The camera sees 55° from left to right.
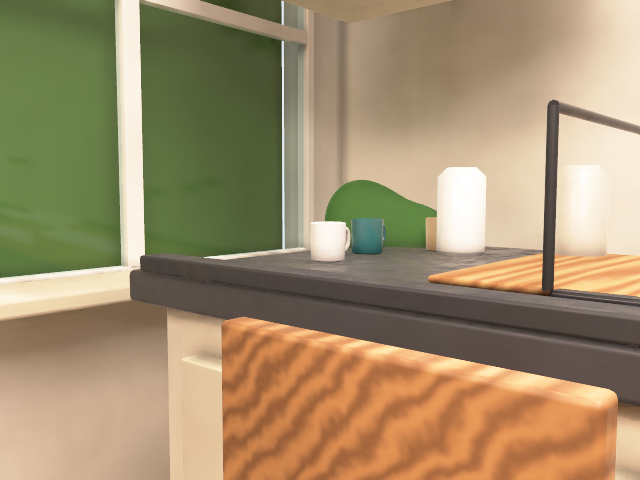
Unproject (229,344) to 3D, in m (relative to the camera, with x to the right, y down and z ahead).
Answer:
(-0.102, 0.118, 0.696)

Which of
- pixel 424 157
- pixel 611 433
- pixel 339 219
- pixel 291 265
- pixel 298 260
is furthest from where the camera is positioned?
pixel 424 157

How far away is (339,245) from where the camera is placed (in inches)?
50.06

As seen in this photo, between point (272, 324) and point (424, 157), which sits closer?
point (272, 324)

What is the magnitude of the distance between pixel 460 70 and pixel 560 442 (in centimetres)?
164.0

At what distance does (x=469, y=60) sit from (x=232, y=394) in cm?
151.7

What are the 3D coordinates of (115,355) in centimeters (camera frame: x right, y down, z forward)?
(-53.0, 30.0, 159.4)

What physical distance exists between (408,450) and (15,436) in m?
1.19

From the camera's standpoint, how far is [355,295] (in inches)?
31.57

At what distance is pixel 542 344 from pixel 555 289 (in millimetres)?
216

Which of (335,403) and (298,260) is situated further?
(298,260)

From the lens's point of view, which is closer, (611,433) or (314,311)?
(611,433)

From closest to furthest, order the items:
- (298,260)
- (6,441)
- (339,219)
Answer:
(298,260) < (6,441) < (339,219)

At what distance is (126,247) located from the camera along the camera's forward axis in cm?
159.9

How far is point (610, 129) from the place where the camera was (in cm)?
164.8

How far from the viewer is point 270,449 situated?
66.2cm

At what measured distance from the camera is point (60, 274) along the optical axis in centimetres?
146.5

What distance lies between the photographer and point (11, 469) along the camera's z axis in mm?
1407

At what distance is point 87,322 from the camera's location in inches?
60.22

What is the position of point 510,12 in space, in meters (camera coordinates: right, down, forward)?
(0.561, -0.669, 1.808)

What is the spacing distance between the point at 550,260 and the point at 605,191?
52.8 cm

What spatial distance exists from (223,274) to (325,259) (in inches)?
13.24

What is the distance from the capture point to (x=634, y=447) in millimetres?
628
